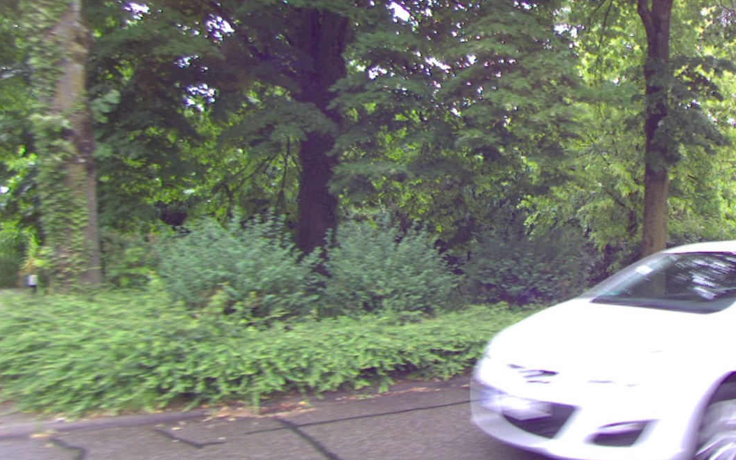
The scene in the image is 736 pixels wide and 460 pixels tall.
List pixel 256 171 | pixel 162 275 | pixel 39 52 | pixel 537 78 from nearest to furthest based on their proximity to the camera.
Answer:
1. pixel 39 52
2. pixel 162 275
3. pixel 537 78
4. pixel 256 171

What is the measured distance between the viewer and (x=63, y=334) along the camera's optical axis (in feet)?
22.0

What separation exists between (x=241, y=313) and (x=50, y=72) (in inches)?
118

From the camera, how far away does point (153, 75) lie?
37.3 feet

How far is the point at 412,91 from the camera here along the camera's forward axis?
947cm

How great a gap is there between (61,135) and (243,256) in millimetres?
2103

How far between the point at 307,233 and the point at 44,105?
672cm

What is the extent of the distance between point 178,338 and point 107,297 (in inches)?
63.2

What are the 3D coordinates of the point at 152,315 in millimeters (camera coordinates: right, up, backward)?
(-1936, -754, -6685)

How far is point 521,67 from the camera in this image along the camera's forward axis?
8484 mm

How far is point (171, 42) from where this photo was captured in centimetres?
936

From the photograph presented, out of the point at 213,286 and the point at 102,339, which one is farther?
the point at 213,286

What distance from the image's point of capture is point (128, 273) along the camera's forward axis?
8.87 metres

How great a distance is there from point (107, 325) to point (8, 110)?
8.73 metres

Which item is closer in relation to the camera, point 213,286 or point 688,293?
point 688,293

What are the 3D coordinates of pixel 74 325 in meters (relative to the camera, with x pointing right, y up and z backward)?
(-2.71, -0.86, -6.98)

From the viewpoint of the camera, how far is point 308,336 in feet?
23.3

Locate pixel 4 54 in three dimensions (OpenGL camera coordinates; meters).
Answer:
(-6.98, 3.30, -14.63)

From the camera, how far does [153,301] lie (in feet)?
22.2

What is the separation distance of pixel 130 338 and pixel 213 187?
38.0 ft

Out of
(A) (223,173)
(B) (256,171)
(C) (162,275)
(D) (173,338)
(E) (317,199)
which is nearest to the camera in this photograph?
(D) (173,338)

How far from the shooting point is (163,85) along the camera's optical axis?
12166 mm

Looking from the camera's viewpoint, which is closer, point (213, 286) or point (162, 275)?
point (213, 286)
